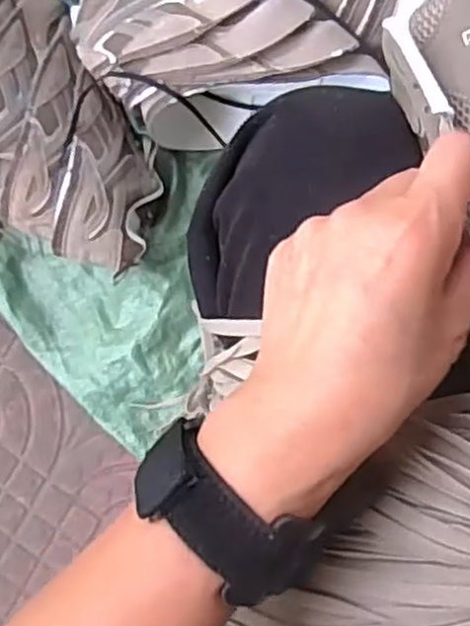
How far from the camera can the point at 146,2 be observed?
0.70m

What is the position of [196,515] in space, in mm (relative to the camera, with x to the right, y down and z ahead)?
(-10, 64, 238)

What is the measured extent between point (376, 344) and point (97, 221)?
21.73 inches

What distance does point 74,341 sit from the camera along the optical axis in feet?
2.88

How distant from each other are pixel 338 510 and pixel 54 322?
0.64 meters

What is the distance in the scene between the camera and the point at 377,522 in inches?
11.72

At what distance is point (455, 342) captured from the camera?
0.844ft

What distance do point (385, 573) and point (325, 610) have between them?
0.100 ft

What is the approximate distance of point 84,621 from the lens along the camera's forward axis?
0.801 feet

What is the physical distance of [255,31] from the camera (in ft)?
2.15

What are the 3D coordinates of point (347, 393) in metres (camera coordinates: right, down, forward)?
(0.038, 0.027, 0.236)

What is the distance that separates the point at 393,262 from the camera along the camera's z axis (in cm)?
23.0

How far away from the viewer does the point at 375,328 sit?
0.767 feet

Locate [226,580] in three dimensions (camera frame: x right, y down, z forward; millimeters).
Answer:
(-1, 84, 236)

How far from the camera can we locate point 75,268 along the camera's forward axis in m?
0.89
